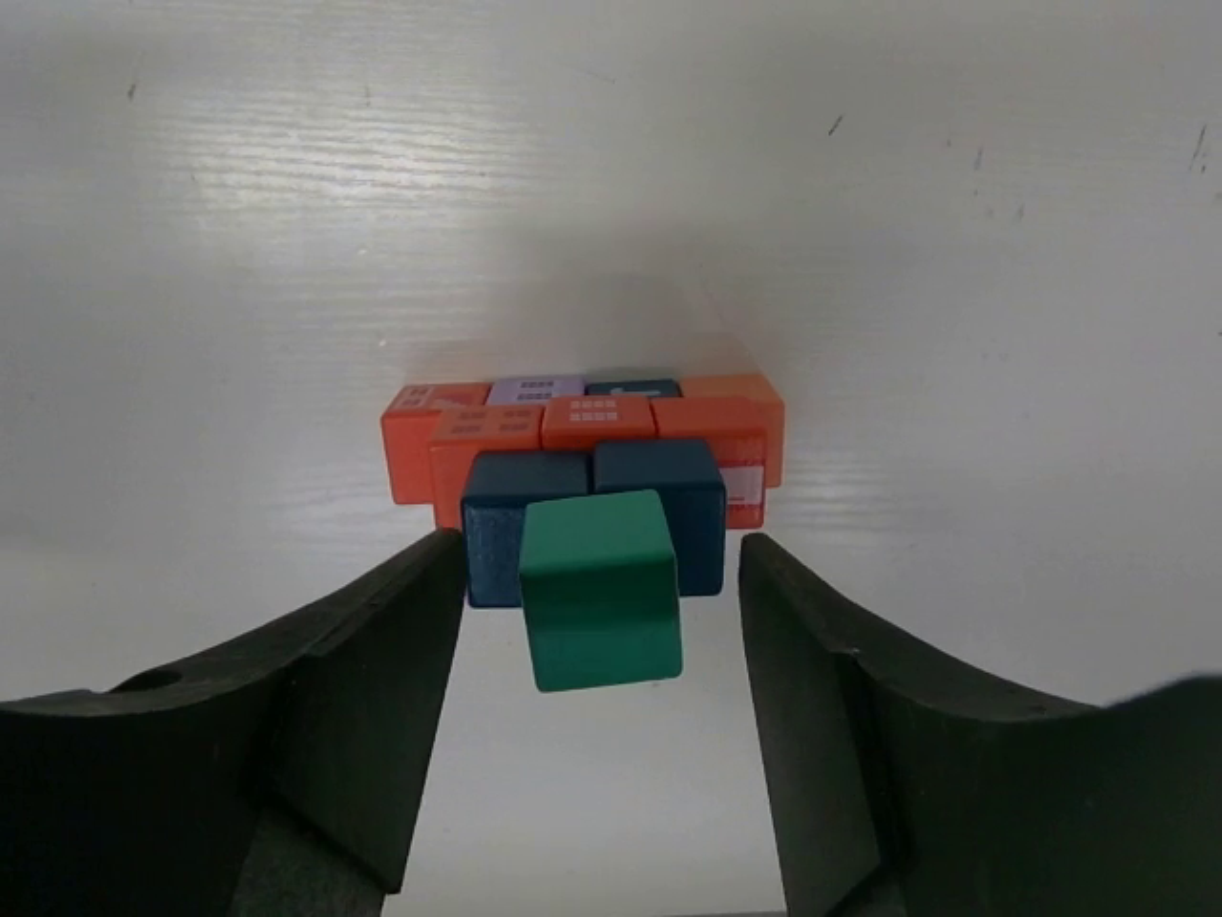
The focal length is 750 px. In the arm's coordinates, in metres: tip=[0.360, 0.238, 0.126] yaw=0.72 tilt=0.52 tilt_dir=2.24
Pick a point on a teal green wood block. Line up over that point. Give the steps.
Teal green wood block: at (600, 587)
Where the gripper would land: (598, 549)
Gap right in the picture ≈ 0.001 m
Gap up in the picture ≈ -0.002 m
Picture right, in the arm's axes = (cos(yaw), sin(yaw)) = (cos(0.72), sin(0.72)) = (0.752, 0.659)
Picture up, in the arm's axes = (-sin(yaw), cos(yaw)) = (-0.659, 0.752)
Move = gap right * picture right + gap up * picture up = 0.001 * (0.752, 0.659) + (-0.002) * (-0.659, 0.752) = (0.002, -0.001) m
Target = tip + move = (0.360, 0.238) + (0.002, -0.001) = (0.362, 0.237) m
Length of the move = sqrt(0.002^2 + (-0.001)^2) = 0.002 m
Lined up to begin with (within 0.02 m)? 0.002 < 0.02, so yes
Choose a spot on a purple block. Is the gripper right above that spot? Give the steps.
Purple block: at (537, 390)
Where the gripper would land: (598, 549)
Gap right in the picture ≈ -0.020 m
Gap up in the picture ≈ 0.007 m
Picture right, in the arm's axes = (cos(yaw), sin(yaw)) = (cos(0.72), sin(0.72)) = (0.752, 0.659)
Picture up, in the arm's axes = (-sin(yaw), cos(yaw)) = (-0.659, 0.752)
Move = gap right * picture right + gap up * picture up = -0.020 * (0.752, 0.659) + 0.007 * (-0.659, 0.752) = (-0.020, -0.008) m
Target = tip + move = (0.360, 0.238) + (-0.020, -0.008) = (0.340, 0.230) m
Length of the move = sqrt((-0.020)^2 + (-0.008)^2) = 0.022 m
Lined up (within 0.02 m)? 0.022 >= 0.02, so no
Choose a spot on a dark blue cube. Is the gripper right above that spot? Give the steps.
Dark blue cube: at (676, 469)
Where the gripper would land: (598, 549)
Gap right in the picture ≈ 0.018 m
Gap up in the picture ≈ 0.005 m
Picture right, in the arm's axes = (cos(yaw), sin(yaw)) = (cos(0.72), sin(0.72)) = (0.752, 0.659)
Picture up, in the arm's axes = (-sin(yaw), cos(yaw)) = (-0.659, 0.752)
Move = gap right * picture right + gap up * picture up = 0.018 * (0.752, 0.659) + 0.005 * (-0.659, 0.752) = (0.010, 0.016) m
Target = tip + move = (0.360, 0.238) + (0.010, 0.016) = (0.370, 0.254) m
Length of the move = sqrt(0.010^2 + 0.016^2) = 0.019 m
Lined up (within 0.02 m)? 0.019 < 0.02, so yes
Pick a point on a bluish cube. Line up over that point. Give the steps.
Bluish cube: at (669, 386)
Where the gripper would land: (598, 549)
Gap right in the picture ≈ 0.021 m
Gap up in the picture ≈ 0.007 m
Picture right, in the arm's axes = (cos(yaw), sin(yaw)) = (cos(0.72), sin(0.72)) = (0.752, 0.659)
Picture up, in the arm's axes = (-sin(yaw), cos(yaw)) = (-0.659, 0.752)
Move = gap right * picture right + gap up * picture up = 0.021 * (0.752, 0.659) + 0.007 * (-0.659, 0.752) = (0.011, 0.019) m
Target = tip + move = (0.360, 0.238) + (0.011, 0.019) = (0.371, 0.257) m
Length of the move = sqrt(0.011^2 + 0.019^2) = 0.022 m
Lined up to begin with (within 0.02 m)? 0.022 >= 0.02, so no
